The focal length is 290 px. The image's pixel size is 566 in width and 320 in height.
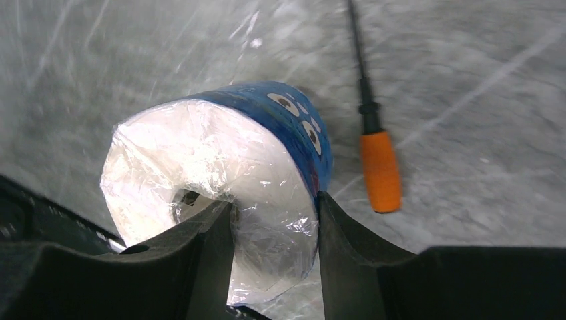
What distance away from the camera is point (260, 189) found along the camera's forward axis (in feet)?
0.406

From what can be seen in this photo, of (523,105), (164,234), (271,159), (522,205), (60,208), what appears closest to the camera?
(164,234)

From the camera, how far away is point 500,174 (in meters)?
0.225

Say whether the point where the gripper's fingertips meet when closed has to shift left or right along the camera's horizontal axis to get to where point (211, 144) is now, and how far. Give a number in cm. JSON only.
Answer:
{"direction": "left", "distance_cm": 2.7}

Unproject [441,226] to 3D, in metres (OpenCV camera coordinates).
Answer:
(0.131, 0.058, 0.247)

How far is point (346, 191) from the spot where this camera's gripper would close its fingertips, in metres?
0.121

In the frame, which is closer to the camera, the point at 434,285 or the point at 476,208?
the point at 434,285

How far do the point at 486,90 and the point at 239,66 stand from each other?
0.191 metres

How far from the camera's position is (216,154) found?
0.123 m

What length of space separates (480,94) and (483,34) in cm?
4.1

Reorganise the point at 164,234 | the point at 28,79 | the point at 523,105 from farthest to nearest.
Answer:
1. the point at 28,79
2. the point at 523,105
3. the point at 164,234

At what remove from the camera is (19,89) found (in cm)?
29.4

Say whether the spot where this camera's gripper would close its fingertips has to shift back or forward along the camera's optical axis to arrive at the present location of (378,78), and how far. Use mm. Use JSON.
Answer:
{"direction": "forward", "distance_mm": 73}

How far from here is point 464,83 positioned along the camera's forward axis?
21.1 centimetres

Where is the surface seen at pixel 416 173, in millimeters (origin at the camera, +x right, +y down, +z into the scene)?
(105, 12, 238)

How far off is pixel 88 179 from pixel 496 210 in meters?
0.395

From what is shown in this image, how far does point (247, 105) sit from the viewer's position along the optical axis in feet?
0.418

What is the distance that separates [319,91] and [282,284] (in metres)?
0.154

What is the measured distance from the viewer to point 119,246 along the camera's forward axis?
33.0 centimetres

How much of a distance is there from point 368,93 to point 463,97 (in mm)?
71

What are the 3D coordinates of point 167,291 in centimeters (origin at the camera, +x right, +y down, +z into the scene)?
(-2.2, 2.4, 5.2)

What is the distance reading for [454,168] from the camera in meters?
0.230

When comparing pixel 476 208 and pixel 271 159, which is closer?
pixel 271 159

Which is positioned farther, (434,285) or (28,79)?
(28,79)

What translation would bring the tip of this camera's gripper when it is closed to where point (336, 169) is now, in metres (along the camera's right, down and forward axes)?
(0.047, -0.010, 0.101)

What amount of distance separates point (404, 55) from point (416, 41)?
1.2 cm

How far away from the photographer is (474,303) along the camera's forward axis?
29 millimetres
